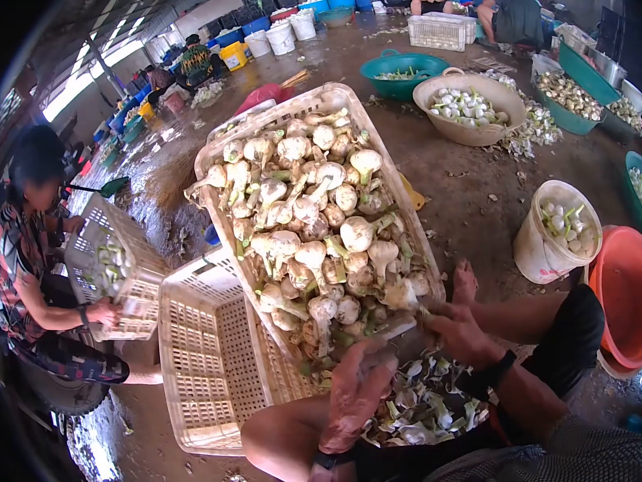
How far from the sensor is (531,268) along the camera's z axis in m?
0.570

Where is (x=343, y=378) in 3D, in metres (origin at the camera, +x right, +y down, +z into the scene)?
(0.023, 0.167, 0.267)

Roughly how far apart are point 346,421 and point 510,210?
0.933 metres

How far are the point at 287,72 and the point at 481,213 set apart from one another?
2.397 metres

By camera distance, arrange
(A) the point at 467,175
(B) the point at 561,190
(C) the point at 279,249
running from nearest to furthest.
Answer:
(C) the point at 279,249 → (B) the point at 561,190 → (A) the point at 467,175

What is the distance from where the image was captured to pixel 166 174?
1477 millimetres

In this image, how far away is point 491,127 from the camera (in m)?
0.717

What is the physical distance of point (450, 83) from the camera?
1009 millimetres

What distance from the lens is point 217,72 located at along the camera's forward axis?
2939mm

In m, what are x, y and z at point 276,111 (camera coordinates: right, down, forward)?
(-0.094, -0.256, 0.438)

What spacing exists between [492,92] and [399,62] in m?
0.737

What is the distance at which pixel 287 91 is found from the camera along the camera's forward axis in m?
1.405

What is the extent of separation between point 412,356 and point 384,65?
169.6cm

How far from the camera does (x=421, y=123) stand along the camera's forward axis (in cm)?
107.8

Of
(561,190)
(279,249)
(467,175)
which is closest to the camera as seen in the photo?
(279,249)

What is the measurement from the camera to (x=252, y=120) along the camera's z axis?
17.17 inches

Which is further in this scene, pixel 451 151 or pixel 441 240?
pixel 451 151

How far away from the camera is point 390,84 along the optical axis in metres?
1.188

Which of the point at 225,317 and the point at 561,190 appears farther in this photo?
the point at 225,317

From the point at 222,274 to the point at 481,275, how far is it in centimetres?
83.5

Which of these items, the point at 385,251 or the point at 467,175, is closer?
the point at 385,251

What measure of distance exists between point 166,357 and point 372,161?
2.396ft

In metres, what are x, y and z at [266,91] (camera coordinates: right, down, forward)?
(-0.314, -0.791, 1.121)
